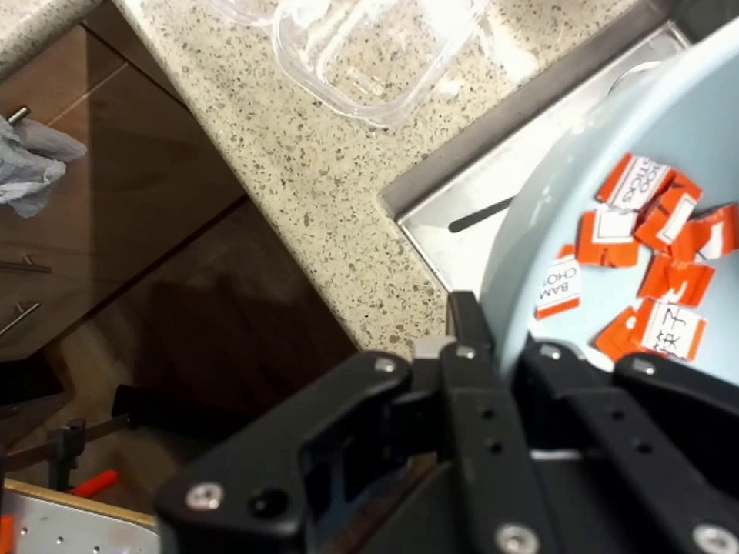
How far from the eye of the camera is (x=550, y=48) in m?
0.487

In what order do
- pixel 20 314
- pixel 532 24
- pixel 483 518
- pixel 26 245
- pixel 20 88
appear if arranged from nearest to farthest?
1. pixel 483 518
2. pixel 532 24
3. pixel 20 88
4. pixel 26 245
5. pixel 20 314

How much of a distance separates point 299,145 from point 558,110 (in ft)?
0.975

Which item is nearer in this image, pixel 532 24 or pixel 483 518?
pixel 483 518

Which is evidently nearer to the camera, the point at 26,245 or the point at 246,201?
the point at 26,245

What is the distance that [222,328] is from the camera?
1.398m

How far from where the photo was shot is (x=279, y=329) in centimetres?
138.1

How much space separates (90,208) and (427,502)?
1004mm

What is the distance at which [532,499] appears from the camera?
75mm

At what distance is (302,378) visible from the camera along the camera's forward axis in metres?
1.366

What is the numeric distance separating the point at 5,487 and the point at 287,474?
25.50 inches

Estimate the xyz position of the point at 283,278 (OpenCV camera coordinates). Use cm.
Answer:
(-21.0, 0.3, 138.9)

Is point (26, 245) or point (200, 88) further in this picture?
point (26, 245)

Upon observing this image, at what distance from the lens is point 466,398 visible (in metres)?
0.104

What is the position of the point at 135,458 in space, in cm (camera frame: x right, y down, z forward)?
(-57.9, 45.0, 140.7)

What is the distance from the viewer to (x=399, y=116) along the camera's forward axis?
1.640 ft

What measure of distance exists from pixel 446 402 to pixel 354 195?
41.1cm

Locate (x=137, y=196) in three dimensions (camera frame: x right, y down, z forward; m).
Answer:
(-0.416, -0.144, 1.023)

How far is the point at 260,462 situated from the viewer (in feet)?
0.305

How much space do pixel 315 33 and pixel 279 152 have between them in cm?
11.3

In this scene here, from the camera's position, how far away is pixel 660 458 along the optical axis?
8.7cm

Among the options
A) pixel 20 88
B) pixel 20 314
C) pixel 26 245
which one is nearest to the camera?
pixel 20 88

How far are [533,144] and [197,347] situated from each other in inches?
40.58
